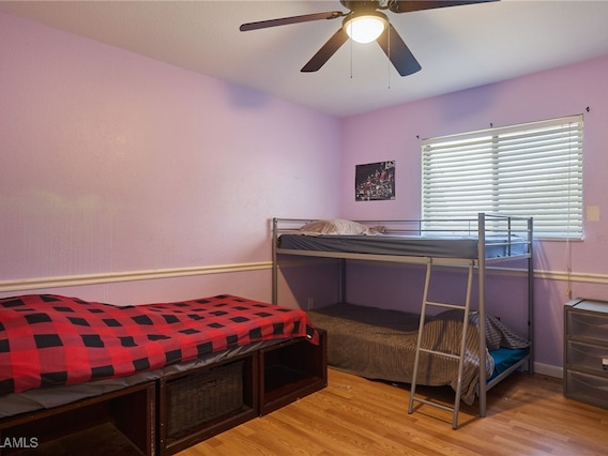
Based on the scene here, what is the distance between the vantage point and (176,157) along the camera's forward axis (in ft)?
10.1

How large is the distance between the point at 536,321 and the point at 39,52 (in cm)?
413

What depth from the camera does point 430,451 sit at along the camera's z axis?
2.05 metres

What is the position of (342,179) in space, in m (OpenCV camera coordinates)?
(0.45, -0.58, 4.56)

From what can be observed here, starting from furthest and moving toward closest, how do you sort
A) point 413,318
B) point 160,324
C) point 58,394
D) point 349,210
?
point 349,210 > point 413,318 > point 160,324 > point 58,394

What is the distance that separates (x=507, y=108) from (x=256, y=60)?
2177 millimetres

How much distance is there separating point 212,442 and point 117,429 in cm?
60

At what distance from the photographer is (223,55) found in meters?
2.87

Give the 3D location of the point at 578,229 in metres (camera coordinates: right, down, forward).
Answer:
(2.16, 0.01, 3.00)

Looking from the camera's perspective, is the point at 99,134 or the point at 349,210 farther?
the point at 349,210

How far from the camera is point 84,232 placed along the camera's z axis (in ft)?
8.56

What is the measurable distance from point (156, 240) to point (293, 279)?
151 centimetres

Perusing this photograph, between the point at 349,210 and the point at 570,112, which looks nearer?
the point at 570,112

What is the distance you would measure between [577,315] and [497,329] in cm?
57

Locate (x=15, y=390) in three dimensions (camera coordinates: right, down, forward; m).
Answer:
(-1.14, 0.64, 1.53)

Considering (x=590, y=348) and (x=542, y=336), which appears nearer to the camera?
(x=590, y=348)

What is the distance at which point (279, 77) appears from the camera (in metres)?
3.29

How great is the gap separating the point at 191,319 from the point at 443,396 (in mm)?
1843

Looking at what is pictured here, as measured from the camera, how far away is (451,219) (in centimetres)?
358

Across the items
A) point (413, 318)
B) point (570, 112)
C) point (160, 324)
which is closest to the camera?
point (160, 324)

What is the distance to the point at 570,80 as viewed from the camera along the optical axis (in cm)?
300

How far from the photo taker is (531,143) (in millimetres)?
3231

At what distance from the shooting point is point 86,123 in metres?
2.63
